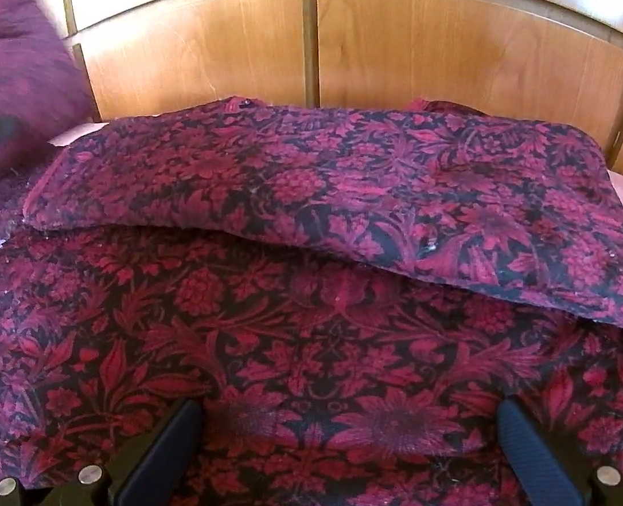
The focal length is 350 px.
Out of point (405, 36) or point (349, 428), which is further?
point (405, 36)

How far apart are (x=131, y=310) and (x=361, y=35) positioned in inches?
14.66

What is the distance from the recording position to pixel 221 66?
0.422 meters

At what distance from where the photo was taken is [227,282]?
0.520 ft

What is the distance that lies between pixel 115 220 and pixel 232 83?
316 millimetres

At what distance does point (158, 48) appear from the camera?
0.418 metres

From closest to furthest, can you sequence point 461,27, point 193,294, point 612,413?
point 612,413
point 193,294
point 461,27

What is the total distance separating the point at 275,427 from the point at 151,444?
0.044 metres

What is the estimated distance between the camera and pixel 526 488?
2.82 inches

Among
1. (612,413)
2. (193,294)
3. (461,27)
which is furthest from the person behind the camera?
(461,27)

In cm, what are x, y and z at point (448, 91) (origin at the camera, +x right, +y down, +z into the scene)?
(15.5, -19.8, 36.8)

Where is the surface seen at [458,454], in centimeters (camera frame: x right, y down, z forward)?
(4.8, 6.5, 9.6)

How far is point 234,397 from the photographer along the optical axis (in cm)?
11.7

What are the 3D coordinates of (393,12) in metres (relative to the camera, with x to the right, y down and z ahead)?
(0.082, -0.275, 0.324)

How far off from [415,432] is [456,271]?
0.063 m

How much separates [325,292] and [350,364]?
3.6cm

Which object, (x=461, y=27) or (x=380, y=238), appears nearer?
(x=380, y=238)

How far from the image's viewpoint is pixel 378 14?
13.01 inches

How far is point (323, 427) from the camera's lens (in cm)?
10.7

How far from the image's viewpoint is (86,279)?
168mm

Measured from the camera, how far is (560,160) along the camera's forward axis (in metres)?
0.181

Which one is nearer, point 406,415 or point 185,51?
point 406,415
